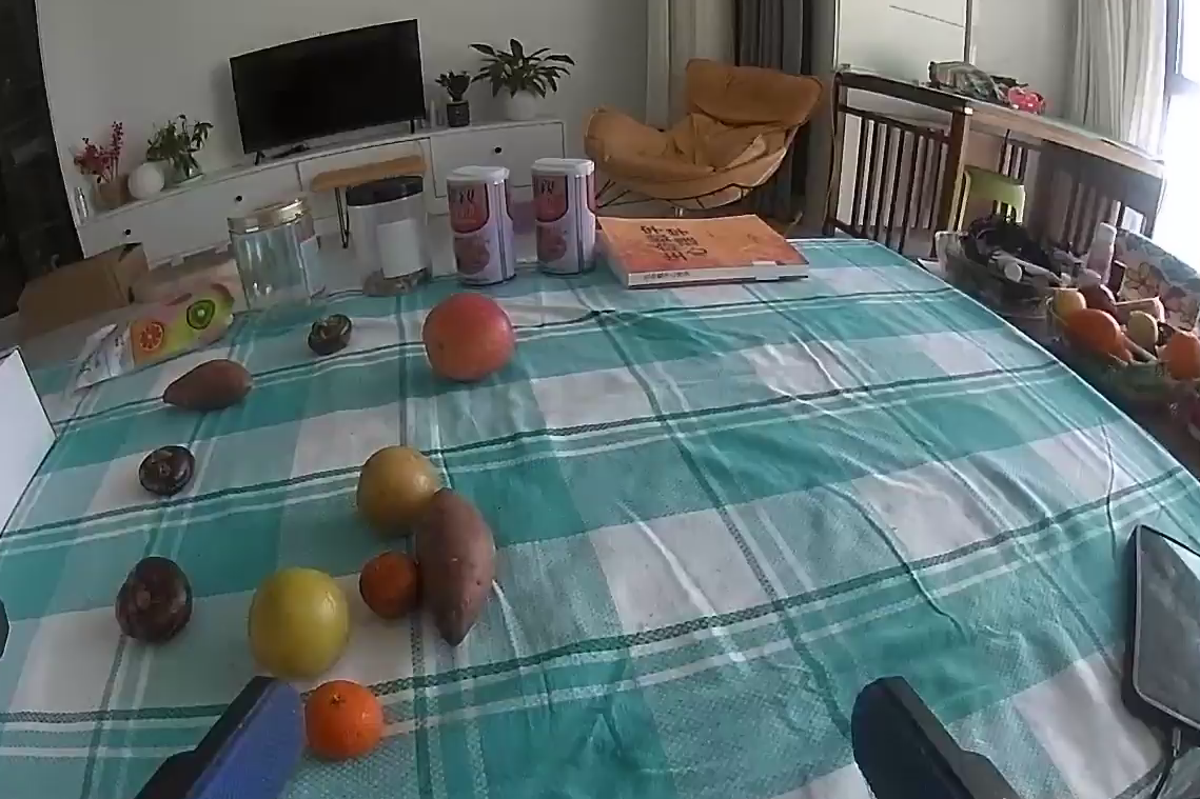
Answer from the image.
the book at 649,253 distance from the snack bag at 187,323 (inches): 19
